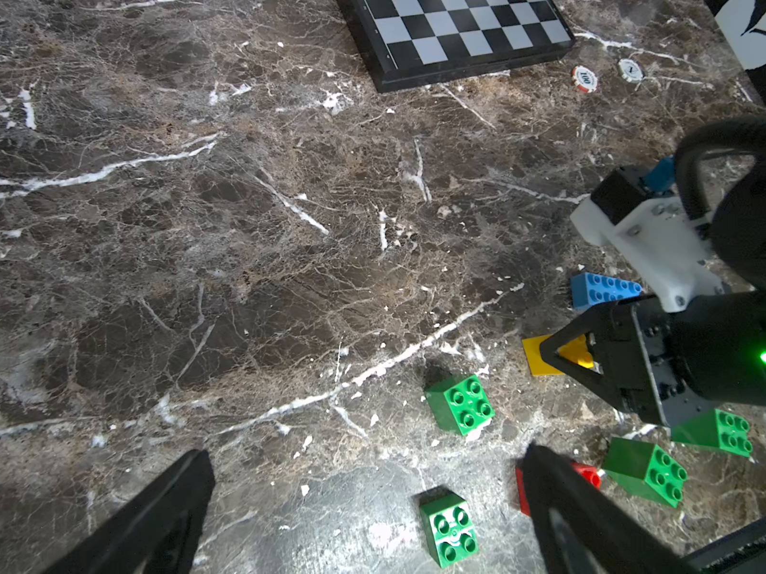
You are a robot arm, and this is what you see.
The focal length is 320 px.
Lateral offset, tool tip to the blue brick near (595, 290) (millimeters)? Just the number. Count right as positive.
234
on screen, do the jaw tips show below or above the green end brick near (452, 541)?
above
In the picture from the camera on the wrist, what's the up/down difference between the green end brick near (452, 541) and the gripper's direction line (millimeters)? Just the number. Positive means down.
174
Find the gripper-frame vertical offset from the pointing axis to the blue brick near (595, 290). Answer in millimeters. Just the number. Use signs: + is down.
66
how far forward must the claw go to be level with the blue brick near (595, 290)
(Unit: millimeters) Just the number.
219
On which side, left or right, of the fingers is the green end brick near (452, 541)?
right
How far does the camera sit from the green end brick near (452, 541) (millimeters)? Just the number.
231
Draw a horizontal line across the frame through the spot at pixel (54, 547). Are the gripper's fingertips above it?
yes
